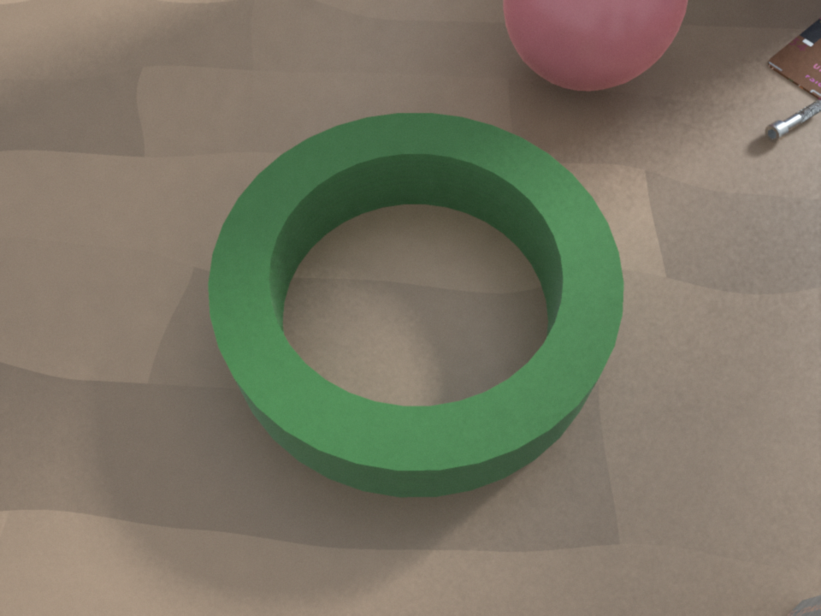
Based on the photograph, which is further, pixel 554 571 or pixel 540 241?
pixel 540 241

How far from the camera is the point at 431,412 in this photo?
174 millimetres

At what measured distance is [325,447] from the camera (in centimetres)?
17.0

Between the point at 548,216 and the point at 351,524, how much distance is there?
9.5 cm

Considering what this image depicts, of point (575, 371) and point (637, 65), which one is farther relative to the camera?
point (637, 65)

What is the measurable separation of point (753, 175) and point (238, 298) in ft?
0.54

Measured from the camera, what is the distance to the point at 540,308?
0.21 metres

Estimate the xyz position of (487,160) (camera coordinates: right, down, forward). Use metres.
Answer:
(0.022, -0.042, 0.210)

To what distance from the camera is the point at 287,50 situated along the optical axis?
0.865ft

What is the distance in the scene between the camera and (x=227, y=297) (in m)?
0.19

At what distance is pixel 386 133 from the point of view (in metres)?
0.21

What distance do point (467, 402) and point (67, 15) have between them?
8.38 inches

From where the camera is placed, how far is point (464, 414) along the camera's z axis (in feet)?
0.57

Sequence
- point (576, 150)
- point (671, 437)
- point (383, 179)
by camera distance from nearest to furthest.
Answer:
1. point (671, 437)
2. point (383, 179)
3. point (576, 150)

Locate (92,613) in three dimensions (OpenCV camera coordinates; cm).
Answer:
(-7.5, 7.2, 17.5)

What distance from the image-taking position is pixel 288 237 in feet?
0.68
